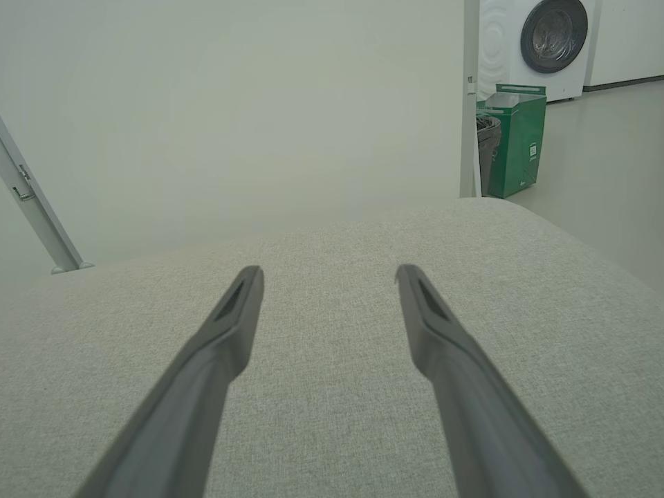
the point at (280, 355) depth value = 27.1 centimeters
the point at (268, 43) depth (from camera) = 60.4 centimeters
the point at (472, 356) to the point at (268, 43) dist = 67.5 centimeters
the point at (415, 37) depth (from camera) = 62.0 centimeters
